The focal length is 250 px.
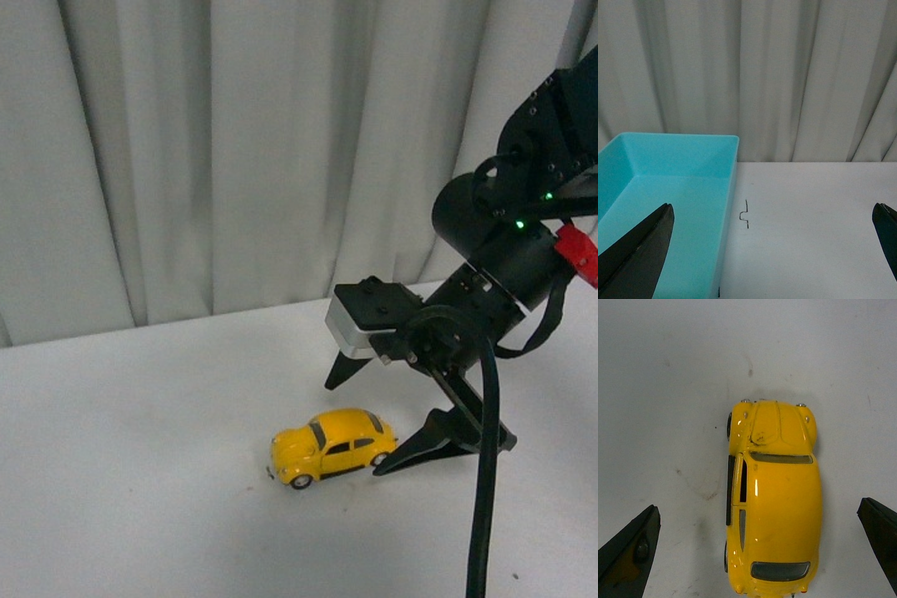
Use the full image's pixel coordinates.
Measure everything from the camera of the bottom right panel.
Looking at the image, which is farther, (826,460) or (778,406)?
(826,460)

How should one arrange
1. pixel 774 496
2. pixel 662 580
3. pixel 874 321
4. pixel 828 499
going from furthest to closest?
pixel 874 321 > pixel 828 499 > pixel 662 580 > pixel 774 496

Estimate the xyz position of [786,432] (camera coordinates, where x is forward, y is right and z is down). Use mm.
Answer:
(121, 19, -8)

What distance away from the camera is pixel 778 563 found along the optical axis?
102 mm

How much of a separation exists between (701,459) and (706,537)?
44mm

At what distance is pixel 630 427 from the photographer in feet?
0.456

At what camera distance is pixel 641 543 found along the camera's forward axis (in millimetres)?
81

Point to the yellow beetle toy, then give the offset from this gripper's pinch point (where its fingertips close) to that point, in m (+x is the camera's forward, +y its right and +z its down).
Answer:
(775, 499), offset (0.002, 0.011, -0.003)

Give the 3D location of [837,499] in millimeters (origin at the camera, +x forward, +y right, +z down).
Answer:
(153, 54, 31)

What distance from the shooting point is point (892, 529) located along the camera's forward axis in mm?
83

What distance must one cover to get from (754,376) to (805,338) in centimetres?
4.8

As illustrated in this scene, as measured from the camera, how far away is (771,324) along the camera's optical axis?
17.2 cm

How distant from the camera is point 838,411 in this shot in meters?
0.166

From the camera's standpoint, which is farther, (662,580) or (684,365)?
(684,365)

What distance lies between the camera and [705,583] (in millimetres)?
131

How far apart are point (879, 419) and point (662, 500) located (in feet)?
0.483

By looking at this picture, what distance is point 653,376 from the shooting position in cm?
14.8

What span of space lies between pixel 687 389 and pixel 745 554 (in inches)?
3.97
